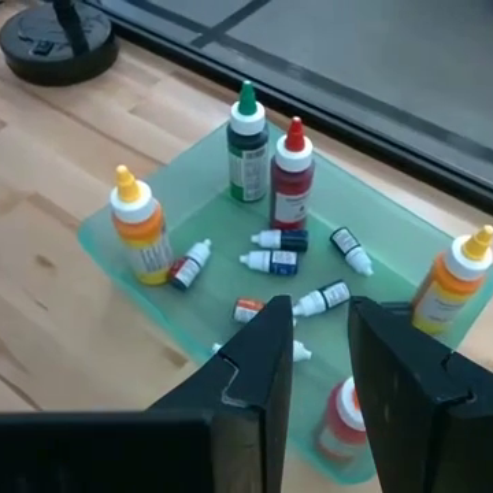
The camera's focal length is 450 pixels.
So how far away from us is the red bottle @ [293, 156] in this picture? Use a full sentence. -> The camera's distance to the red bottle @ [293, 156] comes out to 33.0 centimeters.
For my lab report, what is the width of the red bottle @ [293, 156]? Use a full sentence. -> Side to side, the width of the red bottle @ [293, 156] is about 3.3 centimeters.
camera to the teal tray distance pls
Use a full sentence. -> The estimated depth of the teal tray from the camera is 41.3 centimeters.
